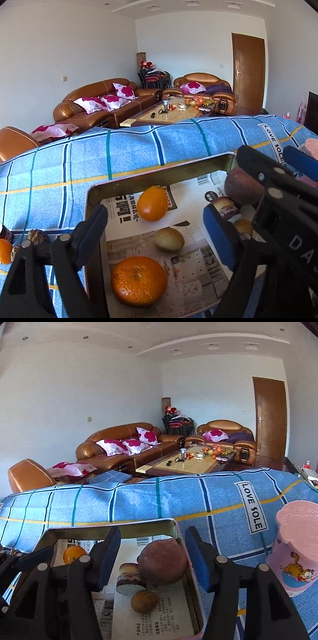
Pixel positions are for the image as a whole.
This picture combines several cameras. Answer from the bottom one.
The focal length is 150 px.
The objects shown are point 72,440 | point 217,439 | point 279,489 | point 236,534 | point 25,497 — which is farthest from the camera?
point 217,439

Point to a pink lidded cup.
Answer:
(304, 547)

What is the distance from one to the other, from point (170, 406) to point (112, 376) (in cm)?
197.2

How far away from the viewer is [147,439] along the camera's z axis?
2.855 m

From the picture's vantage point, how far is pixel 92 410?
7.753 feet

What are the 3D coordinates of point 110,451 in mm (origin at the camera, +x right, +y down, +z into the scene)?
(-692, -434, 2058)

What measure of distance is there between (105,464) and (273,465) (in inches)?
135.04

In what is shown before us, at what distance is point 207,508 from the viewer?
22.5 cm

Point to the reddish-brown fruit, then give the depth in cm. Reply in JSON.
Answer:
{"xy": [162, 563], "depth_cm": 11.2}

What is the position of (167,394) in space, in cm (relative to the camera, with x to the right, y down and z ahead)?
(26.8, -256.5, 394.3)

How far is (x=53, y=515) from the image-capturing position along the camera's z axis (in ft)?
0.784

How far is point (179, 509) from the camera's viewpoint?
0.758 feet

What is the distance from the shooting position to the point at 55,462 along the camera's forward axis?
1971 millimetres

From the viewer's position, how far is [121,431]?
2698mm

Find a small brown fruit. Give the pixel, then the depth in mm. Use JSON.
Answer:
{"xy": [144, 601], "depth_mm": 110}

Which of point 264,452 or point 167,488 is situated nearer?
point 167,488

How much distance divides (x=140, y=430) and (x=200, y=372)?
2487 mm

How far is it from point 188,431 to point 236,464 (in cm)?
159.0

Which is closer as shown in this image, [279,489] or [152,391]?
[279,489]

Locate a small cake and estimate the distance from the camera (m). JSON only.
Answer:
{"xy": [128, 576], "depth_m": 0.123}

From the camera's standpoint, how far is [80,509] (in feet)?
0.794
